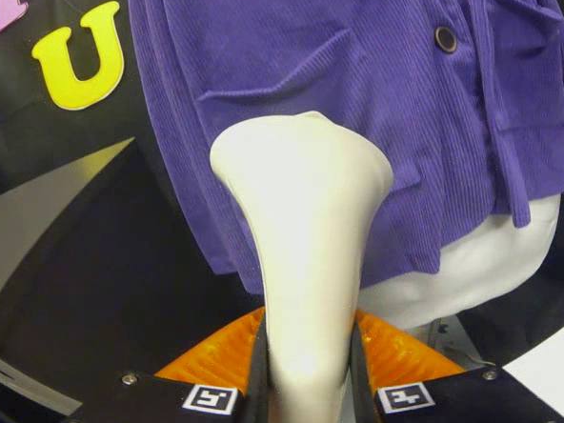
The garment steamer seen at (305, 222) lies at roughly five inches from the camera.
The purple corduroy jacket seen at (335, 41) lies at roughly seven inches from the camera.
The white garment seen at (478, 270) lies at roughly eleven inches from the camera.
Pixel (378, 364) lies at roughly four inches from the camera.
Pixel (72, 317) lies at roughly six inches from the camera.
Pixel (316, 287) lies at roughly five inches from the camera.
